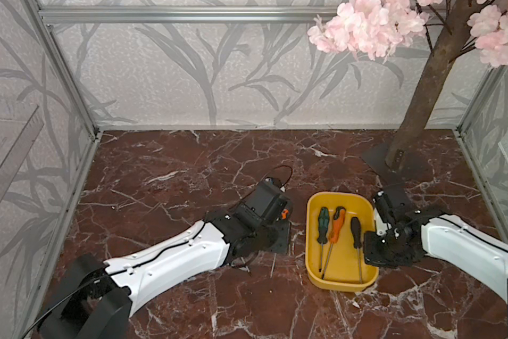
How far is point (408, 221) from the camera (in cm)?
66.3
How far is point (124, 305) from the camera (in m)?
0.43
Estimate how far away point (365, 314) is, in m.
0.87
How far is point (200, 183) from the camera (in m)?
1.09
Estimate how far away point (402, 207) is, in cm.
73.5
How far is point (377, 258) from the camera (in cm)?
81.1
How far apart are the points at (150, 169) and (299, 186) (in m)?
0.43
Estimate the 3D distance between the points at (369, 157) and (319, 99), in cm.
23.2
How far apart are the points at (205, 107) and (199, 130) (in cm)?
7.4
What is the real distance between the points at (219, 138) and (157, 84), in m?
0.24
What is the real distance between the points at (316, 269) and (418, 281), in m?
0.24
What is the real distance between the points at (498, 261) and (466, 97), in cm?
80.9
